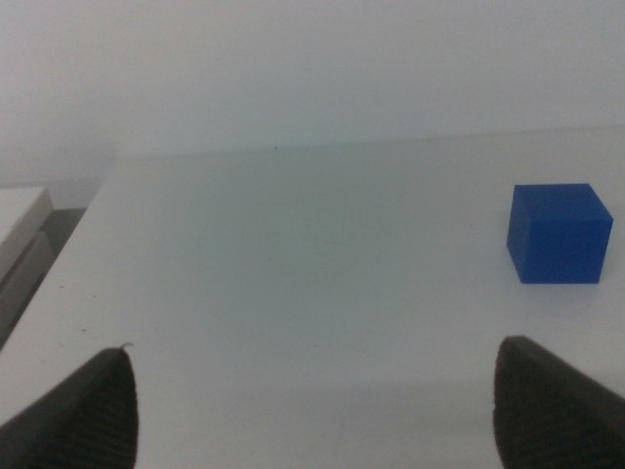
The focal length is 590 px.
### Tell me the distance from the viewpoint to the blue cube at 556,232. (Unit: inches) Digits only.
15.2

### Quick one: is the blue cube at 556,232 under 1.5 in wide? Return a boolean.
False

